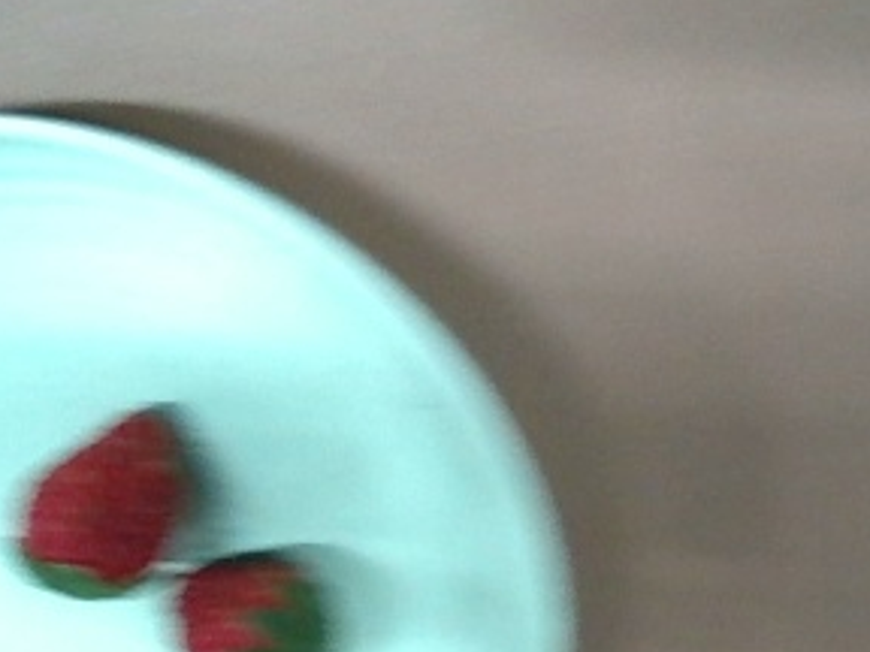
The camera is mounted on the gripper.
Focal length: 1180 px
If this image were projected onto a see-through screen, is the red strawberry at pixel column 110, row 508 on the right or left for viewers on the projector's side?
left

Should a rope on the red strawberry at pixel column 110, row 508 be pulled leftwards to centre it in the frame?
no

